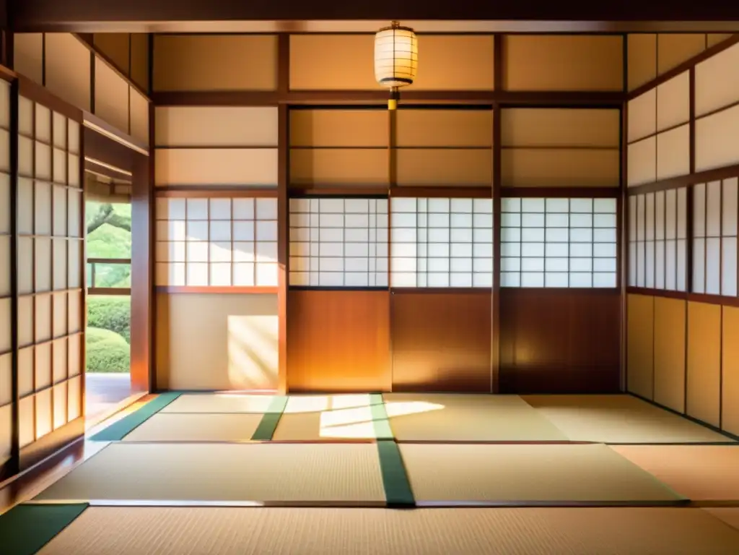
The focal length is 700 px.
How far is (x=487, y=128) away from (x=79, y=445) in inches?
169

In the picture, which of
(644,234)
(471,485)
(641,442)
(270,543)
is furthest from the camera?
(644,234)

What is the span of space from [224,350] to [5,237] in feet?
9.50

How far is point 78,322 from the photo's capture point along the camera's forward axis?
4.75m

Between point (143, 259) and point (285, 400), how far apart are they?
1821mm

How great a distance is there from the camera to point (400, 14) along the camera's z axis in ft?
12.1

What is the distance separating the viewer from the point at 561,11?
12.1 ft

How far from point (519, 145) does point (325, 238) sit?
1.99 metres

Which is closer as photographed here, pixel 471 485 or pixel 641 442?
pixel 471 485

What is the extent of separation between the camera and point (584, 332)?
652 centimetres

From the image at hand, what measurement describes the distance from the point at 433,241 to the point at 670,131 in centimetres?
220

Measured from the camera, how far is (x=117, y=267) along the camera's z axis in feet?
42.0

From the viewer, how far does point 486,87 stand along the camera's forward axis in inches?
250

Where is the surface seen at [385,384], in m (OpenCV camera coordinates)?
(0.14, 0.98, 6.45)

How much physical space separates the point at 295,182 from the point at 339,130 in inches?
24.6

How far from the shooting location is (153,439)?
4.59 m

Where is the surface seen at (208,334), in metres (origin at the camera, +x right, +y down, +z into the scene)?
(-1.48, 0.53, 6.48)

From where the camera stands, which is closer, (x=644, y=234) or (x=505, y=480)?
(x=505, y=480)

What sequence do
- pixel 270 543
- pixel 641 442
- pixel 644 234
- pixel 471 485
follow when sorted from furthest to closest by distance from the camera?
pixel 644 234 > pixel 641 442 > pixel 471 485 > pixel 270 543

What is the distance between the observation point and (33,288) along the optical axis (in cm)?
412

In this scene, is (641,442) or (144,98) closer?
(641,442)

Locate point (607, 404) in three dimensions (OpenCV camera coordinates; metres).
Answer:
(2.02, 1.07, 5.96)

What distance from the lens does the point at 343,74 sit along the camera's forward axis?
250 inches
